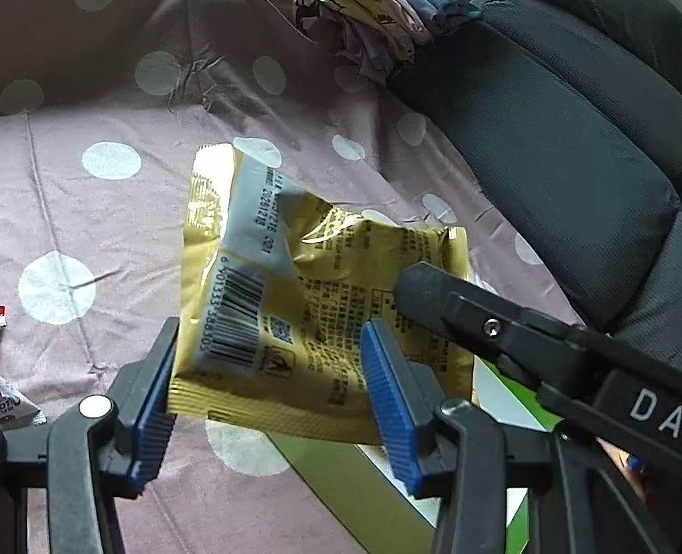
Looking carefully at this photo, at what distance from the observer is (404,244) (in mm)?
143

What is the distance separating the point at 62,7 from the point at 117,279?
404 millimetres

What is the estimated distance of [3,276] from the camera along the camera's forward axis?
0.797ft

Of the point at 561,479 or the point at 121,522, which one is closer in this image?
the point at 561,479

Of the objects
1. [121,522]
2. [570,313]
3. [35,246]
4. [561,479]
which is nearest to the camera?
[561,479]

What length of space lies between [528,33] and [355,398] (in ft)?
3.193

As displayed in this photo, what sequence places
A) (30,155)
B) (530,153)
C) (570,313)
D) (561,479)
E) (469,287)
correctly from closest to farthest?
(561,479) → (469,287) → (30,155) → (570,313) → (530,153)

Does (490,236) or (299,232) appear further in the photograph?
(490,236)

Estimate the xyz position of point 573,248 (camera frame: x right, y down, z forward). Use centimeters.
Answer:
(42.2, -3.8, 65.5)

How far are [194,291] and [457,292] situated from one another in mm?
72

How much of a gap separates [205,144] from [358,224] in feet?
1.325

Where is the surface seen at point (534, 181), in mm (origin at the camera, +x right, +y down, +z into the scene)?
(361, -162, 683)

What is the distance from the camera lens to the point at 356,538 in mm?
241

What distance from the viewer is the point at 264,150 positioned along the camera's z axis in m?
0.522

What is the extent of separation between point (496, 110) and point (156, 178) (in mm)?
644

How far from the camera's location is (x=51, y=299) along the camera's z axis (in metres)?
0.256

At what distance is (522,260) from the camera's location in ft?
2.137

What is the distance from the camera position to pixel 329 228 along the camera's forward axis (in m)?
0.135

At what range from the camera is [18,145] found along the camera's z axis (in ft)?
1.077

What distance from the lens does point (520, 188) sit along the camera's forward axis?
690 millimetres

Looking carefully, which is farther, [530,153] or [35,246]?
[530,153]

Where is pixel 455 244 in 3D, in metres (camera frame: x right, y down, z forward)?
(0.044, -0.012, 0.152)

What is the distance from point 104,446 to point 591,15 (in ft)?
3.601
